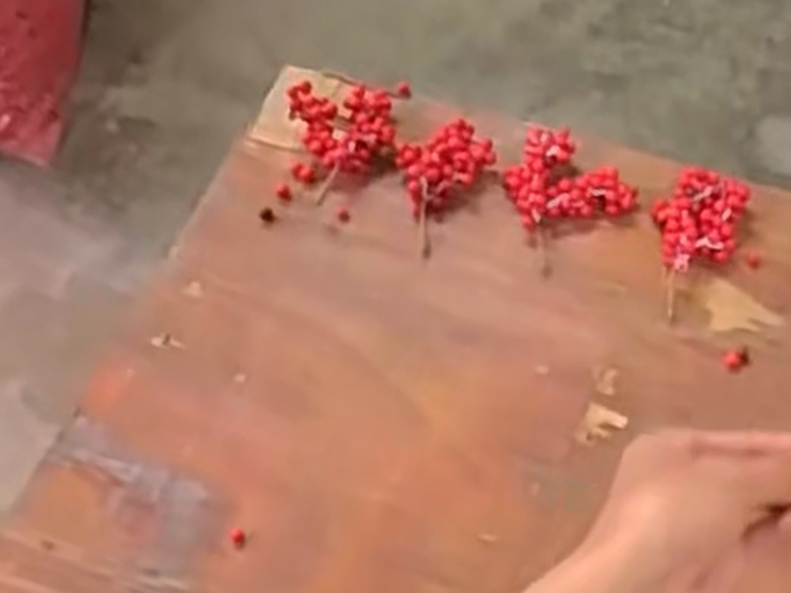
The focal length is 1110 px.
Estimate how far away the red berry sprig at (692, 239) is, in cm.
60.5
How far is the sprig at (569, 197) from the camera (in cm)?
62.3
